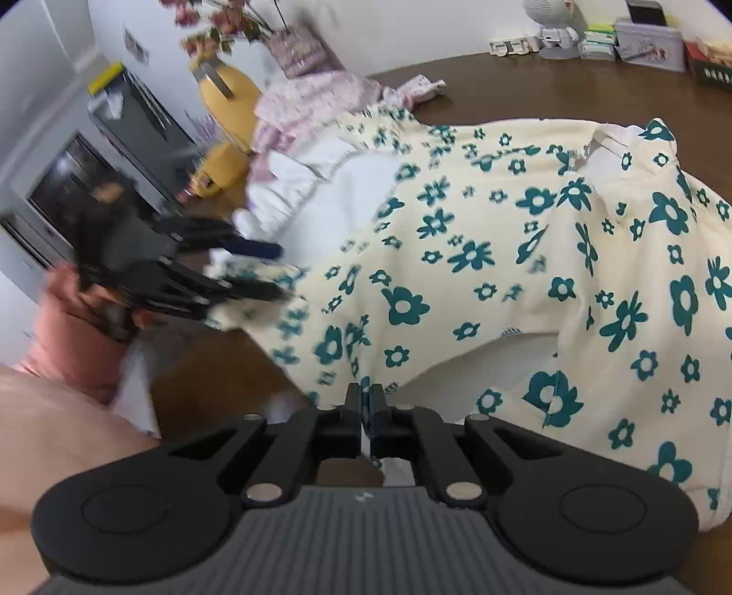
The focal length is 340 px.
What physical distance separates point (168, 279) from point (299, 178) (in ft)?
0.82

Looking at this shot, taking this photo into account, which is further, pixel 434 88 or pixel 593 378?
pixel 434 88

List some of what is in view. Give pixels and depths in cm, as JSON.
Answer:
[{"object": "dress", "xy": [457, 275], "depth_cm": 22.1}]

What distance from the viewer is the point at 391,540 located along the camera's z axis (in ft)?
0.15

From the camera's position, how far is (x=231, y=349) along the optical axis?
1.038 feet

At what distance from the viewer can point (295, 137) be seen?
0.48m

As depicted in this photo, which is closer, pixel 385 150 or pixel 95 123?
pixel 385 150

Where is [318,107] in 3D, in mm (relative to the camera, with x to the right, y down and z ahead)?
(-72, -318, 473)

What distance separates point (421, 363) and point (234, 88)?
2.711ft

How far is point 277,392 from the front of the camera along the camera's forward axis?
9.88 inches

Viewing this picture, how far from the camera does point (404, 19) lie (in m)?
0.53

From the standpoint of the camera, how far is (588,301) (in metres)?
0.16

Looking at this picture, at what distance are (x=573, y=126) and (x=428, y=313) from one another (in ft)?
0.76

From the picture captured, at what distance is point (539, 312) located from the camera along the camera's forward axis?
0.572 ft

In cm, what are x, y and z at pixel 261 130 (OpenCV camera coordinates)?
(-18.3, -31.8, 53.4)

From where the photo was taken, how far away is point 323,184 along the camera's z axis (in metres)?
0.40

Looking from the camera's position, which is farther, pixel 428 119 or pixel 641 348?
pixel 428 119

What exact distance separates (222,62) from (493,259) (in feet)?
2.81
